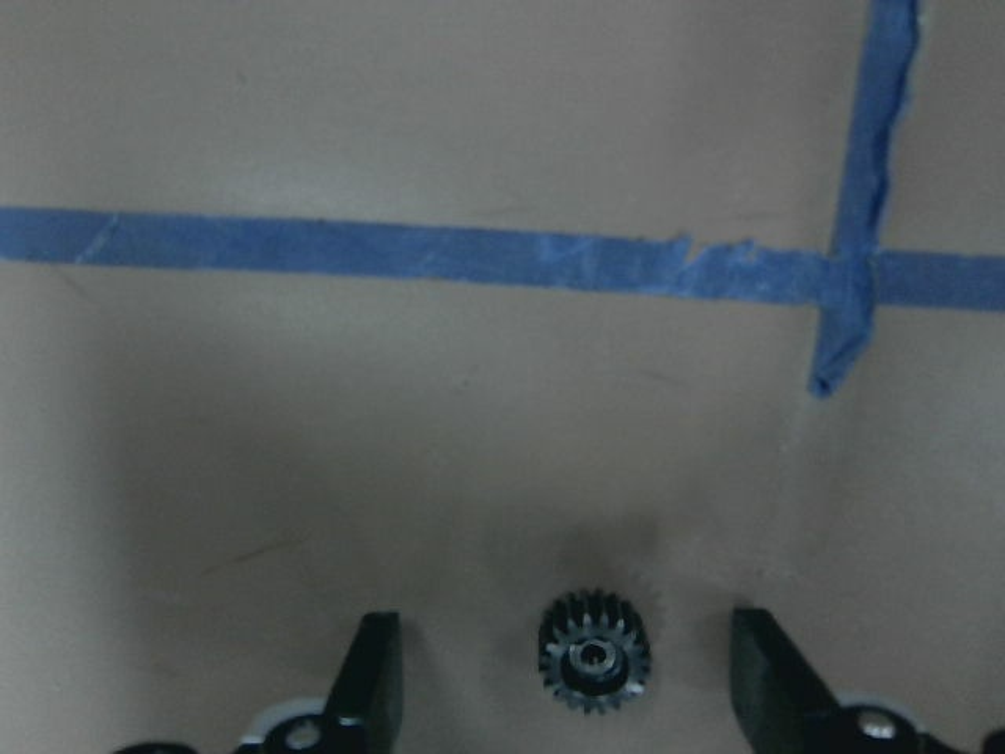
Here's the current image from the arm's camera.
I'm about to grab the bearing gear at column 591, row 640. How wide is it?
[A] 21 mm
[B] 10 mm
[A]

